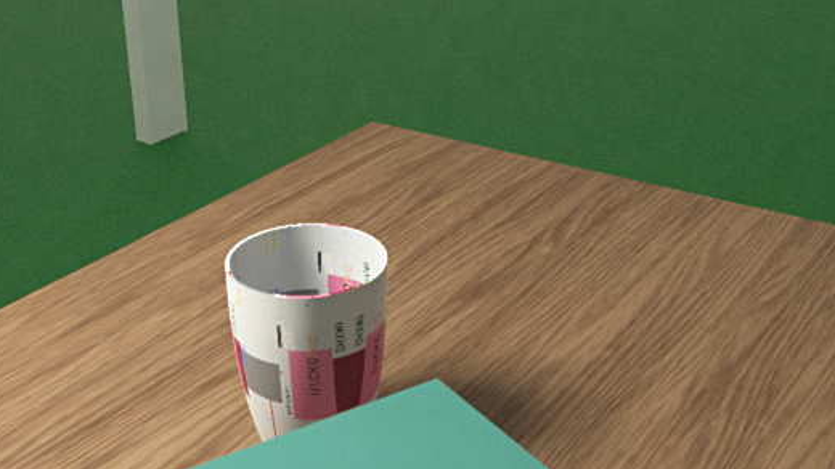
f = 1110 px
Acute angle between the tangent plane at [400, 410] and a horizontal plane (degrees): 0
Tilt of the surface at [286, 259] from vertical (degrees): 1
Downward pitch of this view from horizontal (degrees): 26
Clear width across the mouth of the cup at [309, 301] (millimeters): 57
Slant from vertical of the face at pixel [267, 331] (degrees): 2
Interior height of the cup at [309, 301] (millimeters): 77
